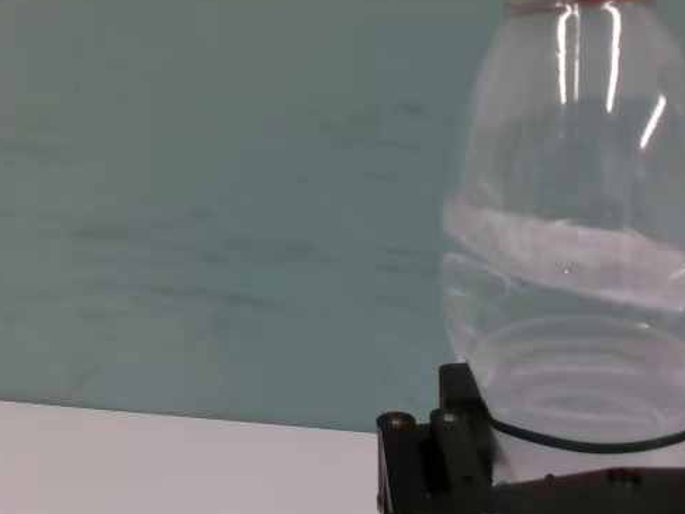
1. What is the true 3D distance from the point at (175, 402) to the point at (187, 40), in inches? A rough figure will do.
Around 11 in, point to point.
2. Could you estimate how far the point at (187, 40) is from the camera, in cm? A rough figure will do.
It's 62 cm away.
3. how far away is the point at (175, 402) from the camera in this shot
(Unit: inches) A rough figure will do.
Roughly 27 in.
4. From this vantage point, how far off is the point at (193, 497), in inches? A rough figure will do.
Its depth is about 22 in.
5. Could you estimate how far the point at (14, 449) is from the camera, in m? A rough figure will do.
About 0.64 m.
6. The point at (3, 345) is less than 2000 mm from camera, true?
yep
